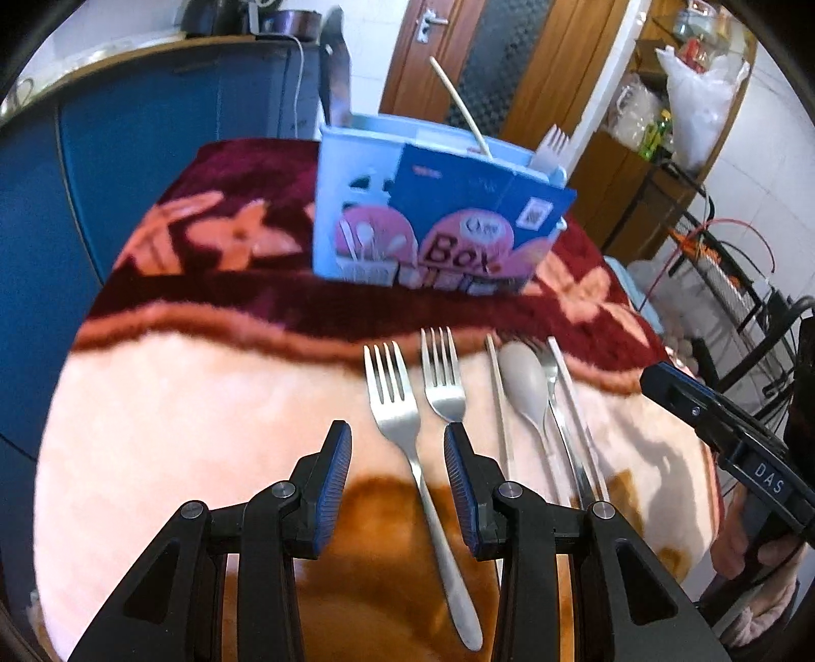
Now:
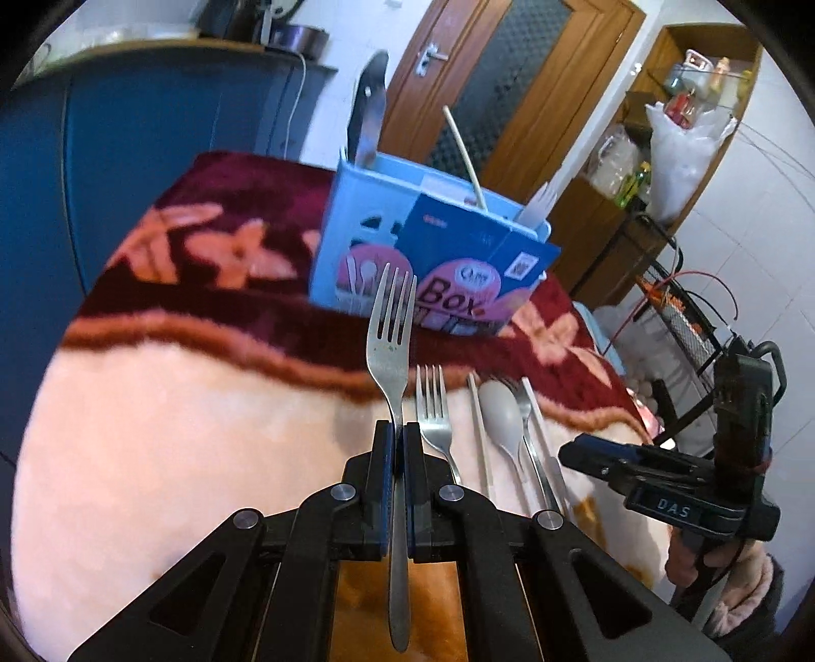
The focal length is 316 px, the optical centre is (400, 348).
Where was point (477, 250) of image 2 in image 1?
[480, 199]
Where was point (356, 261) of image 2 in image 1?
[351, 226]
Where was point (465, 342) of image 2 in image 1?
[484, 302]
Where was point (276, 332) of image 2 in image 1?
[277, 309]
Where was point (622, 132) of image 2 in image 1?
[638, 82]
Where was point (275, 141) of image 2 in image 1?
[285, 124]
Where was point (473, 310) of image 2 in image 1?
[488, 266]
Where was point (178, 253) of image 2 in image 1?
[180, 244]
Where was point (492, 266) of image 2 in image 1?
[501, 216]
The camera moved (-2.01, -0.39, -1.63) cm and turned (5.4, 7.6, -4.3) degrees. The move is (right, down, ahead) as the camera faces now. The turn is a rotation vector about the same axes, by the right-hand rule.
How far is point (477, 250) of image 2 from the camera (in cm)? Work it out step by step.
Match in image 1: (480, 199)
Lens distortion: too large to triangulate
Depth ≈ 19.6 cm
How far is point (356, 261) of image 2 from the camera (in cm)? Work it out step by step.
Match in image 1: (351, 226)
Lens distortion: too large to triangulate
Depth ≈ 20.0 cm
